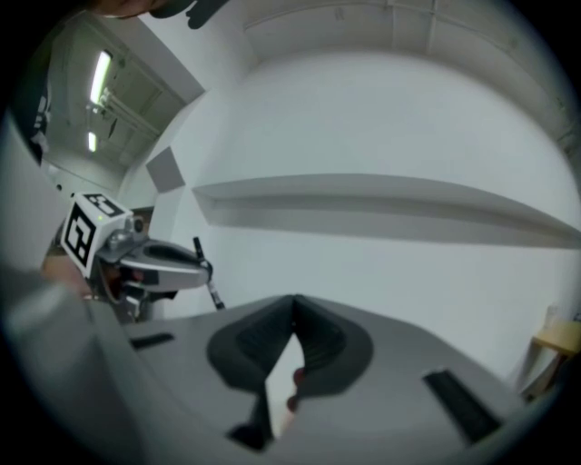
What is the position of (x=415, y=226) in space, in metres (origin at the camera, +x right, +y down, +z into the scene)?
(0.467, -0.010, 0.419)

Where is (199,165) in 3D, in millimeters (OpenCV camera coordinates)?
(-503, -343, 615)

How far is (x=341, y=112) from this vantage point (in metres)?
0.420

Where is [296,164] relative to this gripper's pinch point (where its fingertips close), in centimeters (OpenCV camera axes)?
(1.9, -26.2, 31.3)

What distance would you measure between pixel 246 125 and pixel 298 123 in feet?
0.959

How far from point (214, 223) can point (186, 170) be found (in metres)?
0.326

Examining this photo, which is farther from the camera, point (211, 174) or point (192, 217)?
point (192, 217)

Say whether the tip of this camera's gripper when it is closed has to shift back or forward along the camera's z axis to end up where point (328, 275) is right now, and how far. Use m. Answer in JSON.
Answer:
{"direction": "forward", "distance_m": 0.374}

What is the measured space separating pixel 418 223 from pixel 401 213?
77 millimetres

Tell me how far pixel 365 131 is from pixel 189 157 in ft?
2.645

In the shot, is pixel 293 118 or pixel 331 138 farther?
pixel 293 118

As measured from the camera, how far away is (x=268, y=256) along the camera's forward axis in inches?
22.46

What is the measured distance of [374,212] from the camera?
479mm

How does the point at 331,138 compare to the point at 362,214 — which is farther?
the point at 362,214

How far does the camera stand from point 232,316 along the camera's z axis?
2.50 inches

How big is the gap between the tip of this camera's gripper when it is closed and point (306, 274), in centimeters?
42.0

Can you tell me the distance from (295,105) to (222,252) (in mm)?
798

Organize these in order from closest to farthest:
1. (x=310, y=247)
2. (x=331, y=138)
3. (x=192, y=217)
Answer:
(x=331, y=138) → (x=310, y=247) → (x=192, y=217)

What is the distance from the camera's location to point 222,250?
65.7 cm

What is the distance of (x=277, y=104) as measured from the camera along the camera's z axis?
54.7 centimetres

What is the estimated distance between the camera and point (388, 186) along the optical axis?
38.6cm

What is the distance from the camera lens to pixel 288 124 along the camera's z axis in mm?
480

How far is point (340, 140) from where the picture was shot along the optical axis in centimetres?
39.2

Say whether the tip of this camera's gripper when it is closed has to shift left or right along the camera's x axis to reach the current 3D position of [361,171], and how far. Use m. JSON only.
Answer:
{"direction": "right", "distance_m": 0.204}

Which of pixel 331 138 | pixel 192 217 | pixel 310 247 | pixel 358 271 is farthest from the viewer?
pixel 192 217

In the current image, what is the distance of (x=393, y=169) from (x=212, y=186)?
2.290ft

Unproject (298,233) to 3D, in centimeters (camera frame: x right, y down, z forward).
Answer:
(2.3, 1.8, 55.4)
